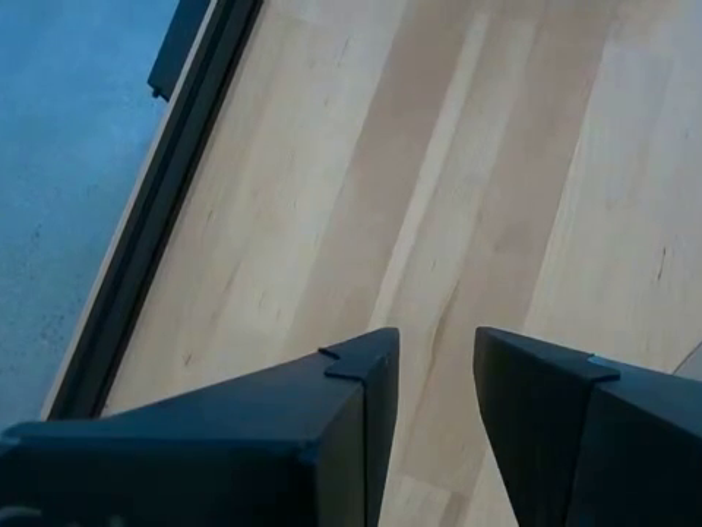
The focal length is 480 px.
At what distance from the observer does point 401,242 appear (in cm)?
31.2

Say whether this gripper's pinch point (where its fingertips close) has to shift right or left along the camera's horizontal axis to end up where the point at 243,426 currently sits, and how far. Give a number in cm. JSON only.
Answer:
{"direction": "left", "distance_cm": 3.1}

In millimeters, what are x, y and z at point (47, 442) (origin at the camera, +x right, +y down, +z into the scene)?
(-23, 13, 37)

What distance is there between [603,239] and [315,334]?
197 mm

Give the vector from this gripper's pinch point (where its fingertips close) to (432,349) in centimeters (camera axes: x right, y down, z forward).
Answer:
(3.1, 3.4, 18.9)

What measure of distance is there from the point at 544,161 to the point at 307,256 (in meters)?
0.17

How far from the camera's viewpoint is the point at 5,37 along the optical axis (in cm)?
135.2

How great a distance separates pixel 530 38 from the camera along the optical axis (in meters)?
0.33

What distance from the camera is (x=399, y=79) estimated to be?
0.33 metres

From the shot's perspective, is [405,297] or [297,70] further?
[297,70]

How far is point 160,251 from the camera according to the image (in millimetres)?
330

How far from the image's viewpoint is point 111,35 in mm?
1312

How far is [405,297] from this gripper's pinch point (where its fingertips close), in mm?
198

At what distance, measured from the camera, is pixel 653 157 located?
0.30 meters

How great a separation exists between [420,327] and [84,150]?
4.082 feet

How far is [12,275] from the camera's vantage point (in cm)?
122.9

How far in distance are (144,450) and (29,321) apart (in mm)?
1391

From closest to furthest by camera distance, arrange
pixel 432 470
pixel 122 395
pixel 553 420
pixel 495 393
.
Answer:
pixel 553 420
pixel 495 393
pixel 432 470
pixel 122 395

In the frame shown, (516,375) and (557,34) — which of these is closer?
(516,375)

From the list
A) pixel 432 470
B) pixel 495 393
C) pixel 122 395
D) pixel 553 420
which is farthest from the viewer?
pixel 122 395

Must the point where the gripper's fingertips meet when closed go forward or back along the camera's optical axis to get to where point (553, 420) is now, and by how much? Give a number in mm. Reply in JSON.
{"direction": "back", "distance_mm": 41}

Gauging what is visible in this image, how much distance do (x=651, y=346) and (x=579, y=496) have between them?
10.68 inches

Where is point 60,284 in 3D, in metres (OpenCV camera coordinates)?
(-0.698, 0.052, 1.207)

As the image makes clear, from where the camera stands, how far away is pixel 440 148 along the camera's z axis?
0.32m

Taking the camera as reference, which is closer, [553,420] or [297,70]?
[553,420]

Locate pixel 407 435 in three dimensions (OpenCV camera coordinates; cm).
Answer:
(3.5, 10.6, 29.0)

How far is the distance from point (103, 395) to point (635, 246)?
0.36 metres
